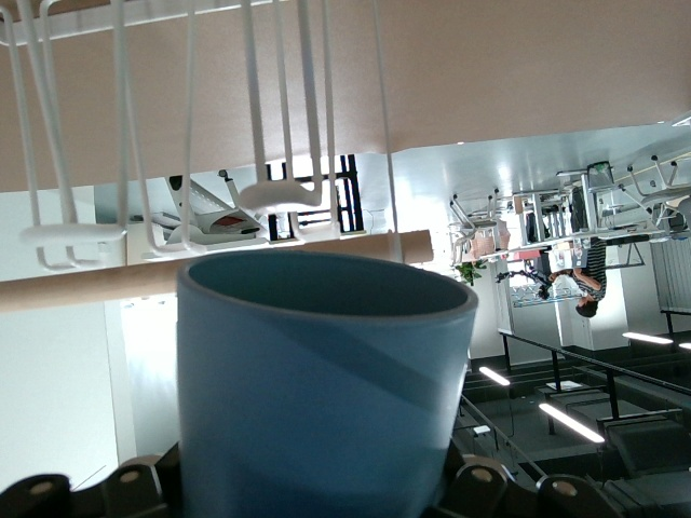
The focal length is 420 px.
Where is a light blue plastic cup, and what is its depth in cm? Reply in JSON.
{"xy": [322, 362], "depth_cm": 7.3}
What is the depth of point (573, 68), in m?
0.401
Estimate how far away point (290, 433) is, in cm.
7.7
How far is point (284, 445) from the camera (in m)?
0.078
